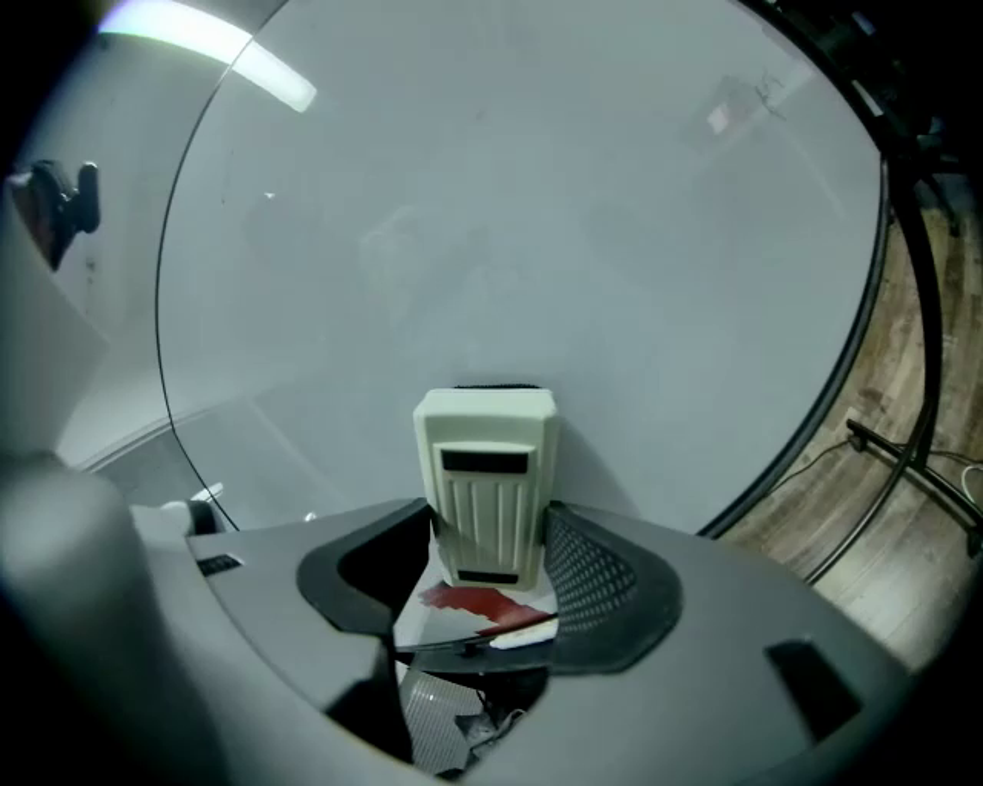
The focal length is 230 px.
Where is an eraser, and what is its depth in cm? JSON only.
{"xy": [484, 479], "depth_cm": 9.1}
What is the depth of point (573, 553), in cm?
7.5
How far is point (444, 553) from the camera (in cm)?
10.2
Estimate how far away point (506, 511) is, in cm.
9.5
